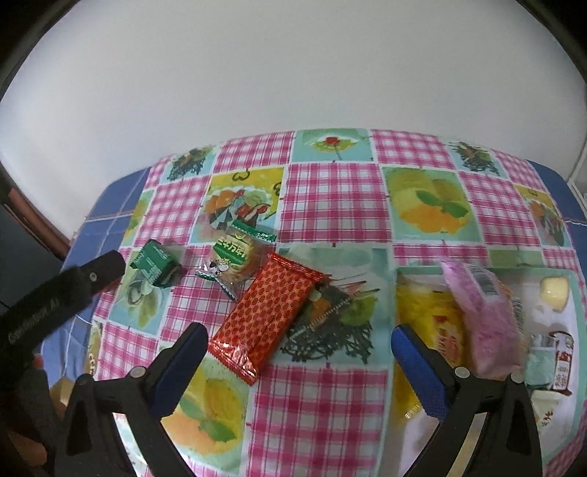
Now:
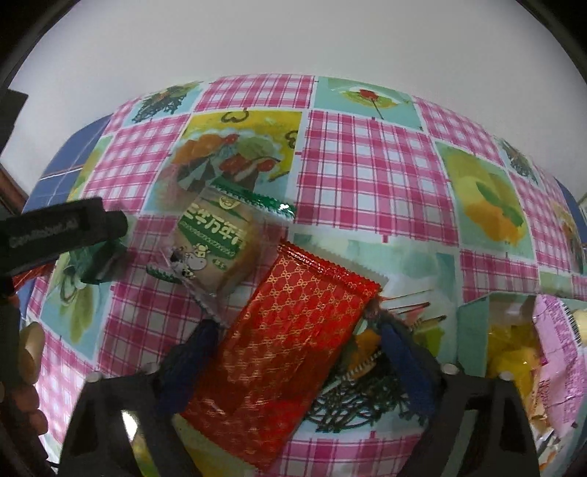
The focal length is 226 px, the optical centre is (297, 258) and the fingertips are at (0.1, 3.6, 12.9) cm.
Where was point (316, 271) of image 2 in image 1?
[287, 267]
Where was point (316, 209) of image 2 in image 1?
[291, 233]
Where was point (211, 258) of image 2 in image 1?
[231, 264]
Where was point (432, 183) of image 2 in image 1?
[372, 201]
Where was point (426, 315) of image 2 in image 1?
[363, 288]
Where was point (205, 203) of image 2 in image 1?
[228, 236]
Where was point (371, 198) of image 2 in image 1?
[325, 221]
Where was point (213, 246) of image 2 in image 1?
[232, 259]
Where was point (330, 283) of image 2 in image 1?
[296, 272]
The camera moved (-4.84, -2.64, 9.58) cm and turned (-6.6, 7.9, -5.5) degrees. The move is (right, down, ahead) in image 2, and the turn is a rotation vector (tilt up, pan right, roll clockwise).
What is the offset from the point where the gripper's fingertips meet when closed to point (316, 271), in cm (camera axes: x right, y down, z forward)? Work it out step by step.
In image 1: (287, 267)
Lens distortion: small
With the camera's turn undone = (287, 267) rotated by (6.6, -7.9, 5.5) degrees = (256, 238)
Disparity in x = 256 - 316 = -60 px
Pixels from centre = 256 - 297 = -41 px
Depth = (focal length · move right - pixels from centre · move ahead) / disparity = (226 · (-4.84) - (-41) · 9.58) / (-60) = (-1093.84 - (-392.78)) / (-60) = -701.06 / (-60) = 11.7 cm
Right of the camera = (x - centre x) · depth / focal length = (316 - 297) · 11.7 / 226 = 1.0 cm
Down from the camera = (y - centre y) · depth / focal length = (271 - 258) · 11.7 / 226 = 0.7 cm
Offset = (right, down, depth) - fingertips = (1.0, 0.7, 11.7) - (0.1, 3.6, 12.9) = (0.9, -2.9, -1.2) cm
Between the fingers? no
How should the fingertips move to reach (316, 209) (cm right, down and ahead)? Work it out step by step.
In image 1: (291, 233)
Lens distortion: small
With the camera's turn undone = (291, 233) rotated by (6.6, -7.9, 5.5) degrees = (263, 204)
Disparity in x = 263 - 316 = -53 px
Pixels from centre = 263 - 297 = -34 px
Depth = (focal length · move right - pixels from centre · move ahead) / disparity = (226 · (-4.84) - (-34) · 9.58) / (-53) = (-1093.84 - (-325.72)) / (-53) = -768.12 / (-53) = 14.5 cm
Right of the camera = (x - centre x) · depth / focal length = (316 - 297) · 14.5 / 226 = 1.2 cm
Down from the camera = (y - centre y) · depth / focal length = (209 - 258) · 14.5 / 226 = -3.1 cm
Offset = (right, down, depth) - fingertips = (1.2, -3.1, 14.5) - (0.1, 3.6, 12.9) = (1.1, -6.7, 1.6) cm
Between the fingers? no
